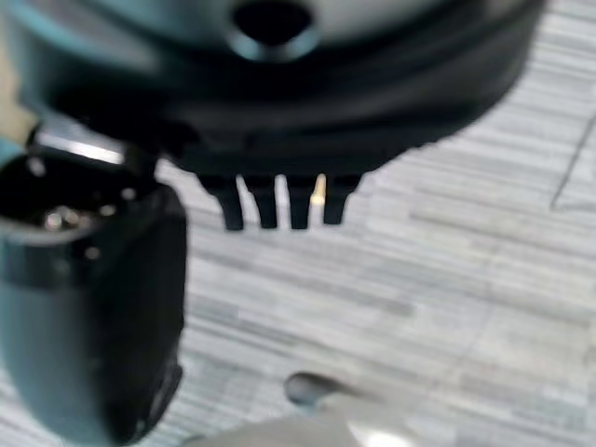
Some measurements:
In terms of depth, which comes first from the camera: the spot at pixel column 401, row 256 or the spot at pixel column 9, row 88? the spot at pixel column 9, row 88
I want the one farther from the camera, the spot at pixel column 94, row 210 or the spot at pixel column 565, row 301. the spot at pixel column 565, row 301
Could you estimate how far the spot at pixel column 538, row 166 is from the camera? about 60.4cm
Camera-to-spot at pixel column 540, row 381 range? about 52.0cm
